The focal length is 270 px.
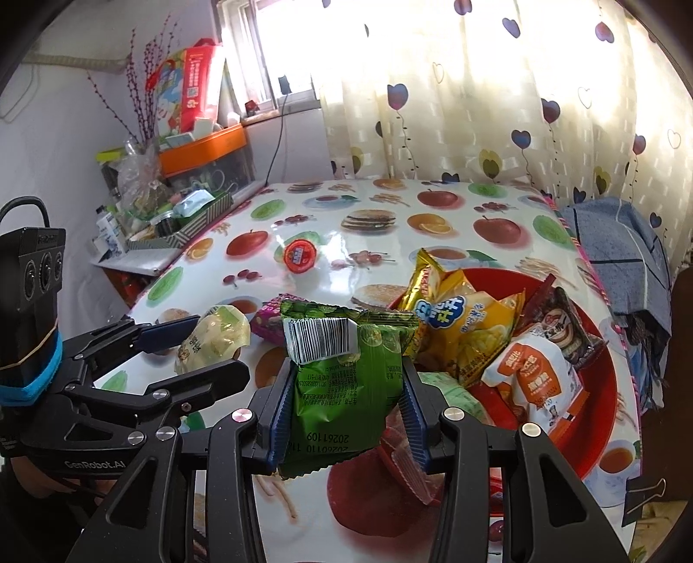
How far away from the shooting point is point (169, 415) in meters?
0.086

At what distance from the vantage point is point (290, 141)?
0.698 meters

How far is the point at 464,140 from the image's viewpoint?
1.670 ft

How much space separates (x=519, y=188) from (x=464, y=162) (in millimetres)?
145

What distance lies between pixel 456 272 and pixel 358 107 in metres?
0.488

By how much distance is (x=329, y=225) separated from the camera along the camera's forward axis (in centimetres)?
45.9

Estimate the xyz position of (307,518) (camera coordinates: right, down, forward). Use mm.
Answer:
(-29, 169, 147)

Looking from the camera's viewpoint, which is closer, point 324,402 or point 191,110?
point 324,402

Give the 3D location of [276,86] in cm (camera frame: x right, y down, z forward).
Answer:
(-20.8, -62.3, 59.9)

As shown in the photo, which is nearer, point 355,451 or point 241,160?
point 355,451

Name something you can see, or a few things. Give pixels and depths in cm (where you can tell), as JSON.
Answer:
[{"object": "green packet", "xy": [347, 373], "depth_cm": 9.8}, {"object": "red basket", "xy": [607, 381]}]

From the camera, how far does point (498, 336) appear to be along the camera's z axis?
181 mm

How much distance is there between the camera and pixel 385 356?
10.2 cm

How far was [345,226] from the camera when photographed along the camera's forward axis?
0.447 m

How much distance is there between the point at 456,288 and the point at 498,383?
99 millimetres

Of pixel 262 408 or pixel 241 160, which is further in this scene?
pixel 241 160

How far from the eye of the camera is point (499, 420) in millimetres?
173

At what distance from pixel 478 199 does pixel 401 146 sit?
0.228m
